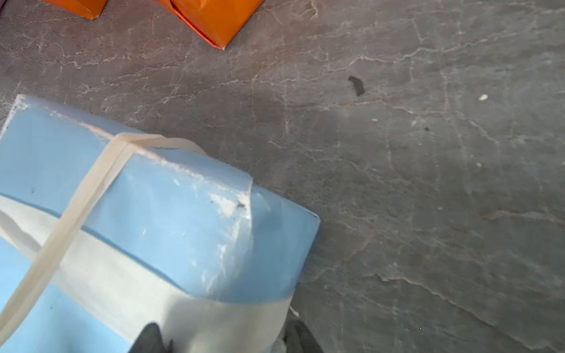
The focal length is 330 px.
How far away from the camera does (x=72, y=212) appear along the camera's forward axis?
0.103 m

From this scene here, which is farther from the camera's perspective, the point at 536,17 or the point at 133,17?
the point at 133,17

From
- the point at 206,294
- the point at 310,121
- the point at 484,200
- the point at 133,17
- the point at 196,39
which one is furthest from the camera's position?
the point at 133,17

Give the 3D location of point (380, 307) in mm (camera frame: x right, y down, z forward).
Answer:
(39, 51, 155)

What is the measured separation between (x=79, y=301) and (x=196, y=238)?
4.5cm

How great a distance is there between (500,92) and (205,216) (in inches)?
5.44

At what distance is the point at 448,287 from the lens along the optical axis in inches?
5.93

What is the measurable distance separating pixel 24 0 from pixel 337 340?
1.271ft

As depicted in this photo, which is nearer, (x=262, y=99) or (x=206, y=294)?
(x=206, y=294)

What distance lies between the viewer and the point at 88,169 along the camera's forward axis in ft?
0.356

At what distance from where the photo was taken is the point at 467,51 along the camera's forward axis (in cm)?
16.5

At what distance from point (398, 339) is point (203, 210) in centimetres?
10.3

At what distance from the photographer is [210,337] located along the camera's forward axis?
0.091 metres

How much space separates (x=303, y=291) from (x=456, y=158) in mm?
87

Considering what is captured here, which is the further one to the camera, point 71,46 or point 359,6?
point 71,46

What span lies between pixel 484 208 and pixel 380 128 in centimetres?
5.0

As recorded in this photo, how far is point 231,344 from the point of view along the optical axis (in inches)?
3.81

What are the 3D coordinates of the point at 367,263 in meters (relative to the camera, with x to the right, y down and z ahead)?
(0.036, 0.035, 0.159)

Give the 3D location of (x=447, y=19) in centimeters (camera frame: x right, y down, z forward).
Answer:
(7.7, -7.1, 17.0)

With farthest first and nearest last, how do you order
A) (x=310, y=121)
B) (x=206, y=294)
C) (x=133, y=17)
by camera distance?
(x=133, y=17) > (x=310, y=121) > (x=206, y=294)

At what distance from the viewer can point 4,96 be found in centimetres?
26.2

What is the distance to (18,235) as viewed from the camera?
11.2cm

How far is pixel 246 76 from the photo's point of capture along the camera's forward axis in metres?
0.195
